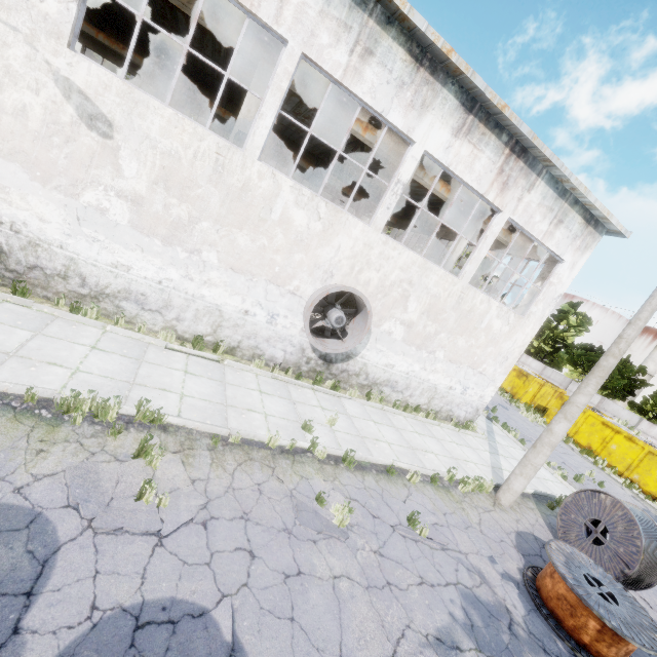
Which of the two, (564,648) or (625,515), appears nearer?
(564,648)

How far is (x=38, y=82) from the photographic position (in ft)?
21.9

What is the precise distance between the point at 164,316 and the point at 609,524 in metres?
12.9

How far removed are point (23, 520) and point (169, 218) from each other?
6732 mm

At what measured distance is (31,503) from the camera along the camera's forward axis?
399 centimetres

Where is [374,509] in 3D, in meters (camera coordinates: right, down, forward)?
(0.94, 3.74, 6.79)

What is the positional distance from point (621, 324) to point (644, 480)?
5356 cm

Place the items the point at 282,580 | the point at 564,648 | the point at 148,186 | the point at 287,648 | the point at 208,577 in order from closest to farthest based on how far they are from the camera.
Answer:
the point at 287,648 → the point at 208,577 → the point at 282,580 → the point at 564,648 → the point at 148,186

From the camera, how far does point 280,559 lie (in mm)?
4859

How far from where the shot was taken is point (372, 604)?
16.1 feet

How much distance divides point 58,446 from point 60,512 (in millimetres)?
1155

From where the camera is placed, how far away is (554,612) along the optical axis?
21.0 ft

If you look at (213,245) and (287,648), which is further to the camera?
(213,245)

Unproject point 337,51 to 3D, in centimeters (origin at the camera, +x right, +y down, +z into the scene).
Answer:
(21, -674, 801)

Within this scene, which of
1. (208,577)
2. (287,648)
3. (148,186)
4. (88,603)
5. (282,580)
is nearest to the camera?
(88,603)

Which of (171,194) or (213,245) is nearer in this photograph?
(171,194)

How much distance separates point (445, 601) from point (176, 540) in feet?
15.0

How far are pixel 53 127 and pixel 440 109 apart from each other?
31.2 feet

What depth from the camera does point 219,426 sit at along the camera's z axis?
6688mm

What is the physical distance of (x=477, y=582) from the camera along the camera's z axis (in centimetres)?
638

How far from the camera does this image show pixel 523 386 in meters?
27.7

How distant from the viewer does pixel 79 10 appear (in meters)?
6.55

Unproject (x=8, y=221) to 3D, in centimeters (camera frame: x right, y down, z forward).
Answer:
(-715, -240, 735)
